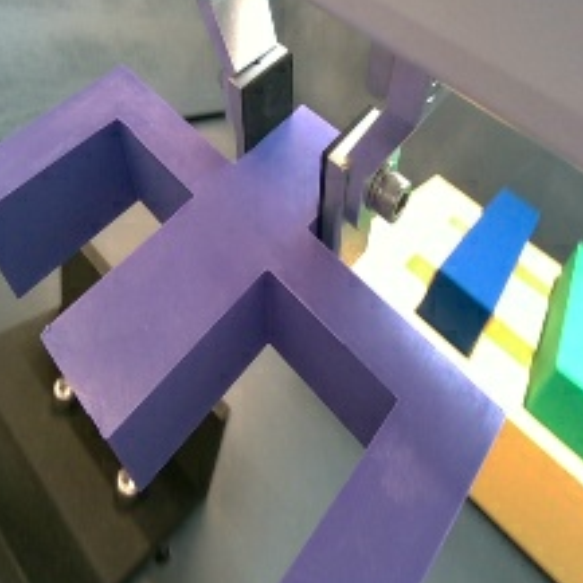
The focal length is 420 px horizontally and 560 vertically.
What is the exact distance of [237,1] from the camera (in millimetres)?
119

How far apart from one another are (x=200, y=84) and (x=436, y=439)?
44.9 centimetres

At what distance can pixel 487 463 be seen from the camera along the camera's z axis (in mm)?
245

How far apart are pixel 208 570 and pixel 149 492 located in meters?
0.037

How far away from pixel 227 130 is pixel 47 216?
369 millimetres

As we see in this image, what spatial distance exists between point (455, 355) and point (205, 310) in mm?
188

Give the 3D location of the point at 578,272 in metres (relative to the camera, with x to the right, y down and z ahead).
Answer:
(0.220, -0.011, 0.327)

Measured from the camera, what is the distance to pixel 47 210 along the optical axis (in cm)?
13.7

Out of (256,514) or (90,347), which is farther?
(256,514)

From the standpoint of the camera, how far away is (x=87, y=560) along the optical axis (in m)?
0.162

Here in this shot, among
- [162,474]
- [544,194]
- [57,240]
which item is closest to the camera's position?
[57,240]

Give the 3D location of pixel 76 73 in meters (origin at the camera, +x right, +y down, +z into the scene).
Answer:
(-0.188, -0.143, 0.362)

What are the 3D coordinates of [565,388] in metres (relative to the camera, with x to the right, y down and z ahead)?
(0.146, 0.039, 0.225)

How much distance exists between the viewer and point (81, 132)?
137 mm

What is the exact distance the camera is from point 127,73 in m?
0.152

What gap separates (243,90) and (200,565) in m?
0.150

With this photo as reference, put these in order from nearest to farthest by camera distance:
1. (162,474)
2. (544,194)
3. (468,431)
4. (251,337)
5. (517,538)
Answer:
(468,431), (251,337), (162,474), (517,538), (544,194)

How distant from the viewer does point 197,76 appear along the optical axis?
0.470m

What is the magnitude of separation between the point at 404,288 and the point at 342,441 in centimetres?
8.6

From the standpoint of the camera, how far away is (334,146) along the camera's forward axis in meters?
0.110

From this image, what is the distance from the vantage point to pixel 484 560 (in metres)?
0.235

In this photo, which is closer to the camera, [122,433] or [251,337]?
[122,433]
